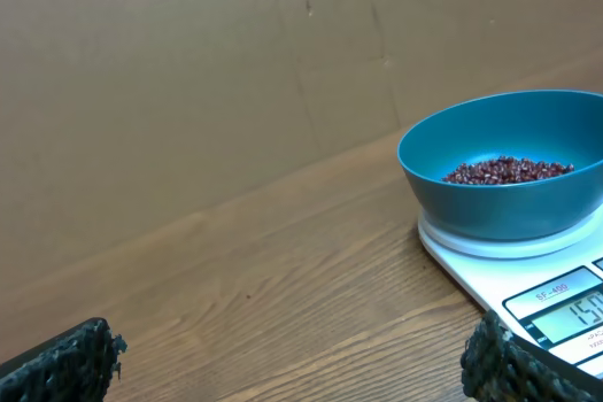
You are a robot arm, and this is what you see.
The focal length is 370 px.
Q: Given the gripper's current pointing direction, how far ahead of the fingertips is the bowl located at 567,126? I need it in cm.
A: 25.1 centimetres
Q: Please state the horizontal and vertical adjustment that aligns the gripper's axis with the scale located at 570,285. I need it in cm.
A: 18.9 centimetres to the right, 8.9 centimetres down
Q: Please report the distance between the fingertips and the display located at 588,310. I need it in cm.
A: 24.2 centimetres
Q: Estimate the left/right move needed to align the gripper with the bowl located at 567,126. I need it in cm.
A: 23.5 centimetres to the right
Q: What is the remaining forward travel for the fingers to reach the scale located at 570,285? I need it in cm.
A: 13.6 centimetres
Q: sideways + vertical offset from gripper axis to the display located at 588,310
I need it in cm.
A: 19.0 centimetres to the right, 9.4 centimetres down
